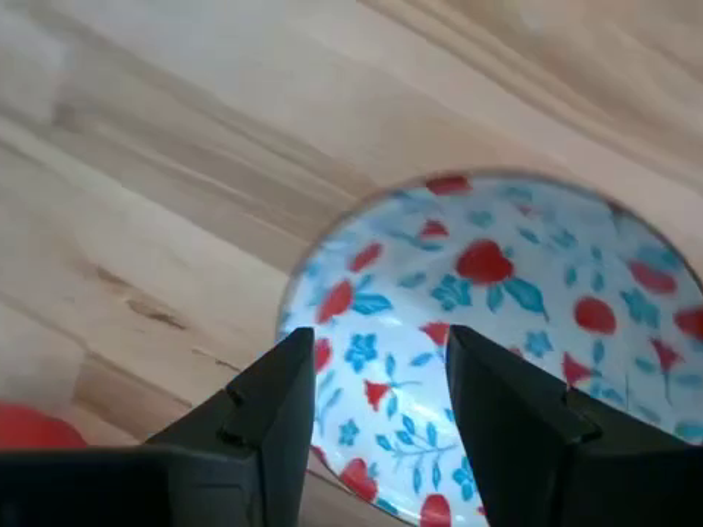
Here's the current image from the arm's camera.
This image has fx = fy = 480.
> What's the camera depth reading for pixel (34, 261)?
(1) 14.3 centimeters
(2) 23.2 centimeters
2
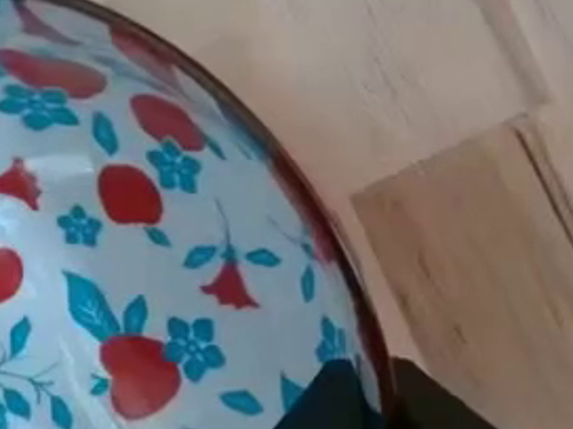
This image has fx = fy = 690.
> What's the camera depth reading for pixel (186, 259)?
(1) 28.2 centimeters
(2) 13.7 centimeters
2
